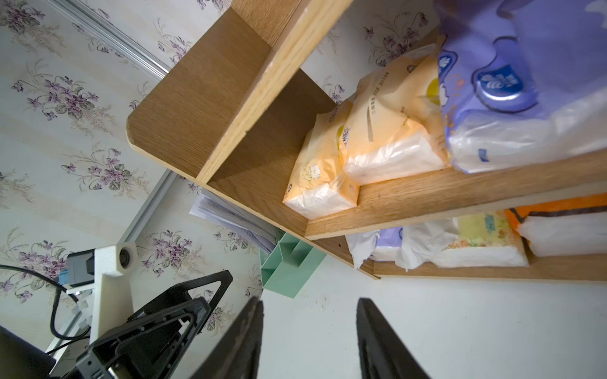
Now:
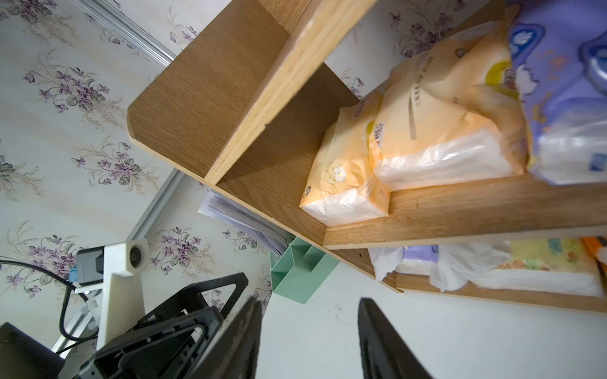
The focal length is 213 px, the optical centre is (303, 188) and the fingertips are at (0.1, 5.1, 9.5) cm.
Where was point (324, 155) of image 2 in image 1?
[303, 156]
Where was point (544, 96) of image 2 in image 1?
[450, 108]
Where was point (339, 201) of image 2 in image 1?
[315, 194]
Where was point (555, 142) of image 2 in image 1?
[457, 141]
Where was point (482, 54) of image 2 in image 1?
[424, 71]
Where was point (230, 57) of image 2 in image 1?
[218, 70]
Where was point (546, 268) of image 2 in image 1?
[484, 244]
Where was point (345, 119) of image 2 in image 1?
[320, 124]
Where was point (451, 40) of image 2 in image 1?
[405, 57]
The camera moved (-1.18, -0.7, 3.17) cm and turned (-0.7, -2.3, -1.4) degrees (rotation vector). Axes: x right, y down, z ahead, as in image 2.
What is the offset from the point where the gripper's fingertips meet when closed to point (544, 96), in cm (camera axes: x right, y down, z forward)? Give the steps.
Match in image 1: (450, 108)
Lens distortion: small
Corrected for the turn = (450, 108) rotated by (0.7, 2.3, 1.4) degrees = (466, 106)
Disparity in x = 466 - 544 = -78 px
Pixels from centre = 466 - 303 = 163 px
Depth = (focal length * move right - pixels from centre * move ahead) / disparity = (213 * (-1.18) - 163 * 3.17) / (-78) = (-251.34 - 516.71) / (-78) = -768.05 / (-78) = 9.8 cm
Right of the camera ~ 11.1 cm
Down from the camera ~ -4.0 cm
Offset = (right, down, depth) - fingertips = (11.1, -4.0, 9.8) - (0.1, 5.1, 9.5) = (11.0, -9.1, 0.3) cm
If I closed now, would that point be between the fingertips? no
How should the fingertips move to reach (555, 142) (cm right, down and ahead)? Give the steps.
Match in image 1: (457, 141)
Lens distortion: small
Corrected for the turn = (457, 141) rotated by (0.7, 2.3, 1.4) degrees = (472, 141)
Disparity in x = 472 - 555 = -83 px
Pixels from centre = 472 - 303 = 169 px
Depth = (focal length * move right - pixels from centre * move ahead) / disparity = (213 * (-1.18) - 169 * 3.17) / (-83) = (-251.34 - 535.73) / (-83) = -787.07 / (-83) = 9.5 cm
Right of the camera ~ 11.3 cm
Down from the camera ~ -1.9 cm
Offset = (right, down, depth) - fingertips = (11.3, -1.9, 9.5) - (0.1, 5.1, 9.5) = (11.2, -7.0, 0.0) cm
If I closed now, would that point be between the fingertips? no
